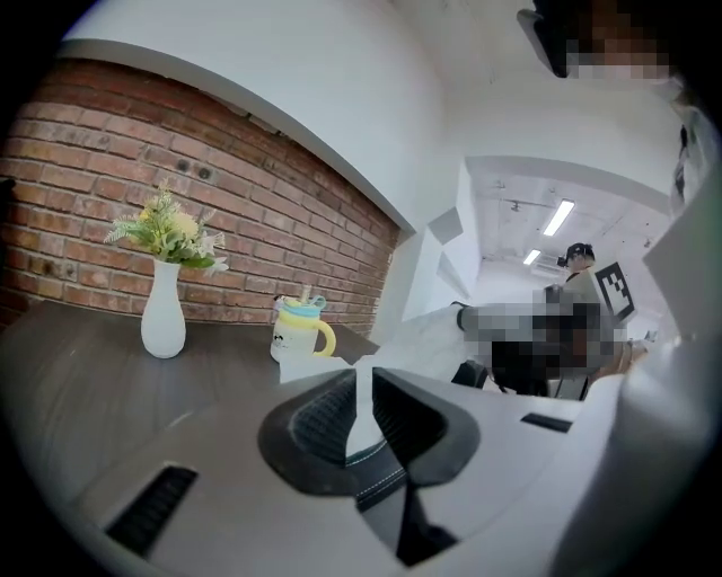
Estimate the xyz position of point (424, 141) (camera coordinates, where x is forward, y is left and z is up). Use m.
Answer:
(0.864, -0.412, 0.962)

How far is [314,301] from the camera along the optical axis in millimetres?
469

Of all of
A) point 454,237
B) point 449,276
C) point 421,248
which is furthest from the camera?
point 449,276

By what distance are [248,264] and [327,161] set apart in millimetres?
482

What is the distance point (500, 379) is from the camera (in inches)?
5.54

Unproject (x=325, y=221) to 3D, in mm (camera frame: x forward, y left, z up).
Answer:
(696, 155, 290)

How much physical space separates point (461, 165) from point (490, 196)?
2.304 meters

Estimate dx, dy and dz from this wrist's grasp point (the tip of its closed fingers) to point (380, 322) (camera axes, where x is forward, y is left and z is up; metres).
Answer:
(1.030, -0.123, -0.182)

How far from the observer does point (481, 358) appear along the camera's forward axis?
14.8 cm

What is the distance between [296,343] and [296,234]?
0.414 metres

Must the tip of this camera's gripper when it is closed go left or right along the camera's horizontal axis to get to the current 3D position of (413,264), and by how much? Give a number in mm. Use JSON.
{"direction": "right", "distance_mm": 328}

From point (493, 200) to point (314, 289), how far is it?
11.474ft

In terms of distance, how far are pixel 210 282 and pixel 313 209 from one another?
45.9cm

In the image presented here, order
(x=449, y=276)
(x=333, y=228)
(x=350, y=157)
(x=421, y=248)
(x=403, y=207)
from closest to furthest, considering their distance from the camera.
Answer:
(x=350, y=157), (x=333, y=228), (x=403, y=207), (x=421, y=248), (x=449, y=276)

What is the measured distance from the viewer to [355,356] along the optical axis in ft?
1.915

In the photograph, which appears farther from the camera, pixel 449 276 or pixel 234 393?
pixel 449 276

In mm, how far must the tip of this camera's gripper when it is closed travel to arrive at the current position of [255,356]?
422

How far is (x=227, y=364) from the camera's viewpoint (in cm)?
31.4

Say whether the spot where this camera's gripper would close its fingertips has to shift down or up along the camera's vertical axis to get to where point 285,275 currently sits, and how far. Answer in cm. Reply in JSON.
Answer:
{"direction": "up", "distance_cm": 10.4}

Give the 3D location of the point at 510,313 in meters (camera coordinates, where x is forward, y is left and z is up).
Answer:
(0.119, -0.129, -0.022)

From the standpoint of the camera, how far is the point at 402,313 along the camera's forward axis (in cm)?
107.0

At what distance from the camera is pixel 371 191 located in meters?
0.711

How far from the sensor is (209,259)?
0.270 m

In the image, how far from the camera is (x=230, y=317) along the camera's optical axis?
496mm

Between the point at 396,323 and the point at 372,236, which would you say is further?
the point at 396,323

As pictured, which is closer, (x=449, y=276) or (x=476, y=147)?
(x=476, y=147)

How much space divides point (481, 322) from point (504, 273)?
535.6 cm
